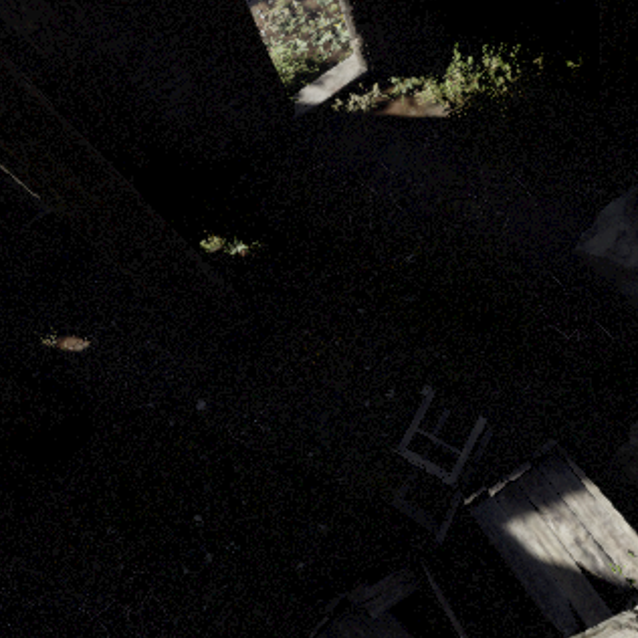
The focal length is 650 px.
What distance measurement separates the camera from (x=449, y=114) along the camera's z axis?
7730 millimetres

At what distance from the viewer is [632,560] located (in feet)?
17.3

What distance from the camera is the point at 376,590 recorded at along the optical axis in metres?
5.81

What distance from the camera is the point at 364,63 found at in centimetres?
833

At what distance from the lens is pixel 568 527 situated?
5.49m

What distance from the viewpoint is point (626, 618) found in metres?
1.14
